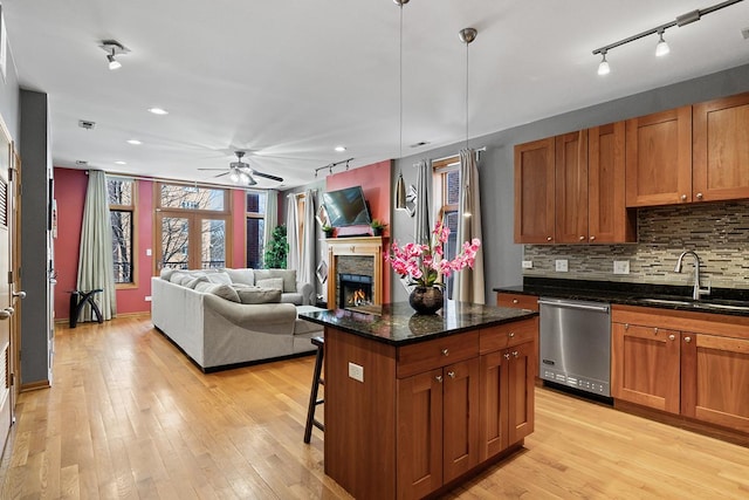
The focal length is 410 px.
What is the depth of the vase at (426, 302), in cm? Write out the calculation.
Edge pixels: (408, 300), (443, 300)
Physical span ≈ 21.5 cm
Span in the image = 443 - 408 = 35 px
Depth = focal length × physical span / span in the image = 410 × 21.5 / 35 = 251.9 cm
